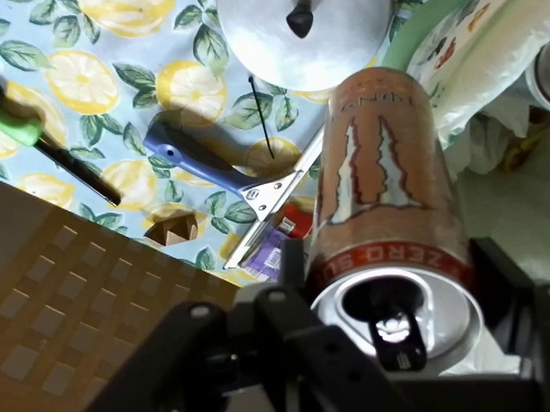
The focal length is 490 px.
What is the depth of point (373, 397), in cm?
8.0
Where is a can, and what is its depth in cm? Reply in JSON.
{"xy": [390, 282], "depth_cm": 14.3}
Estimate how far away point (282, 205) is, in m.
0.595
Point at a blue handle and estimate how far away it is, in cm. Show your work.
Location: (170, 143)
Edge pixels: (148, 130), (243, 188)
Size in pixels = sqrt((243 - 148)**2 + (188 - 130)**2) = 111 px
Physical size ~ 11.8 cm
Depth = focal length * physical size / size in pixels = 490 * 11.8 / 111 = 52.1 cm
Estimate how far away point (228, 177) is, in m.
0.544
